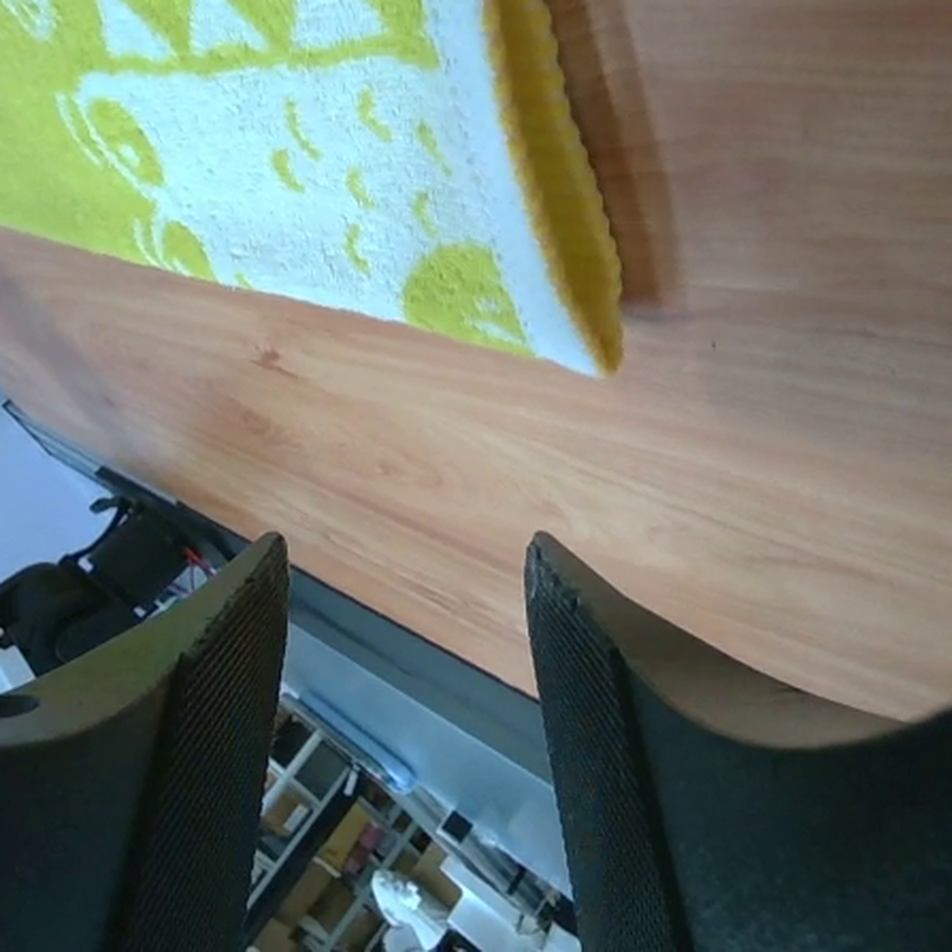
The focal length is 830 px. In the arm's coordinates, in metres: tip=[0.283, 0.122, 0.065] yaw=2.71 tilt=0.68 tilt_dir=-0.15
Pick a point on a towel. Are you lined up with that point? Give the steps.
Towel: pixel (318, 116)
Spot straight below the gripper: (569, 360)
Error right in the image ≈ -0.057 m
Error up in the image ≈ 0.037 m
Image right, in the arm's axes = (cos(yaw), sin(yaw)) = (cos(2.71), sin(2.71)) = (-0.908, 0.418)
Image up, in the arm's axes = (-sin(yaw), cos(yaw)) = (-0.418, -0.908)
Move = error right × image right + error up × image up = -0.057 × (-0.908, 0.418) + 0.037 × (-0.418, -0.908) = (0.036, -0.057) m
Target = tip + move = (0.283, 0.122) + (0.036, -0.057) = (0.319, 0.065) m
Distance to move = √(0.036² + (-0.057)²) = 0.067 m
Lined up (within 0.02 m)? 0.067 ≥ 0.02, so no
